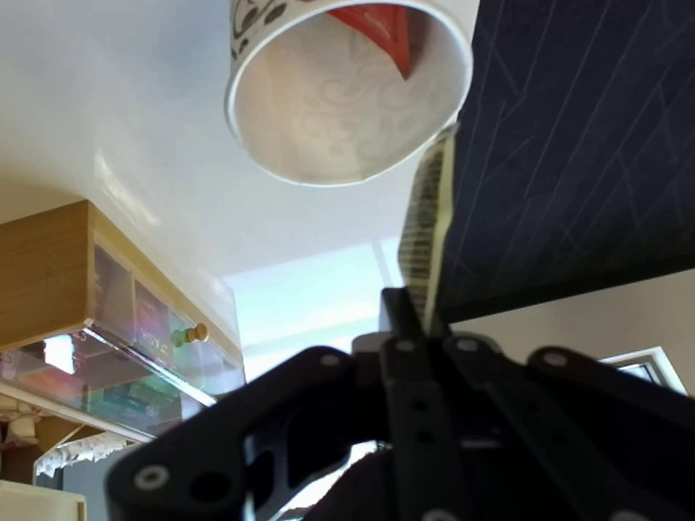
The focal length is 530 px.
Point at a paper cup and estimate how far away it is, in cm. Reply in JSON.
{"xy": [329, 118], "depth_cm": 23.5}
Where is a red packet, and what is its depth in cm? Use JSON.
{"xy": [391, 38], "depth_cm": 21.7}
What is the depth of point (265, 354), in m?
0.682
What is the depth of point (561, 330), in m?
2.925
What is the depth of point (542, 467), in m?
0.081
